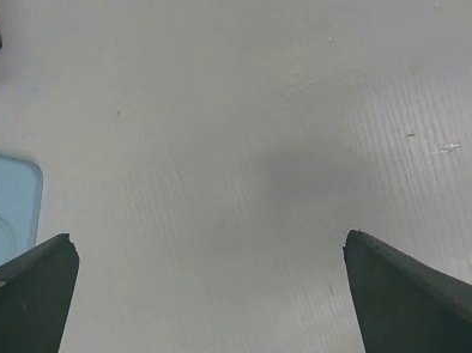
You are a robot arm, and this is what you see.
### Which side would I find the phone seen at [1, 187] on relative to my fingers, left or right?
left

### how much further forward from fingertips to the phone seen at [1, 187]
Roughly is fine. Write numbers in words.
seventeen centimetres

